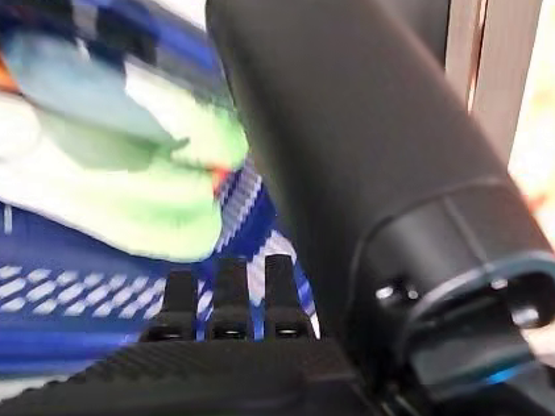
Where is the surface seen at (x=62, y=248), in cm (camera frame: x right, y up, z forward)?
(-24.0, -4.5, 44.3)

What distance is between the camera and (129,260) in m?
0.481

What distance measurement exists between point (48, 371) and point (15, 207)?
21.7cm

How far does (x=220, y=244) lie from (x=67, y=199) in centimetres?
20.3

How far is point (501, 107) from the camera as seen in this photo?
30.9 cm

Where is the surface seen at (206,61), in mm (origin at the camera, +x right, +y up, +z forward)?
(-52, 107, 299)

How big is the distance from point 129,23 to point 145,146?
217 mm

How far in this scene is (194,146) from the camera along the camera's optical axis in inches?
18.89

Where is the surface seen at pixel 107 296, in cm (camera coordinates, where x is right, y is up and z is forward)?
(-17.5, -9.2, 40.5)

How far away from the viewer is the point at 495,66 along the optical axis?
30.5cm

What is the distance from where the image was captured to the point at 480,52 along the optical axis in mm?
316

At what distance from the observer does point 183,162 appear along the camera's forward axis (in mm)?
503

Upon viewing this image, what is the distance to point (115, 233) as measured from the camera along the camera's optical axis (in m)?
0.482

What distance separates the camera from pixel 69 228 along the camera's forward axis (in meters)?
0.475

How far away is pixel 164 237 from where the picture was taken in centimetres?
50.0

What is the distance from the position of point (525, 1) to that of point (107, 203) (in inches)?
17.15
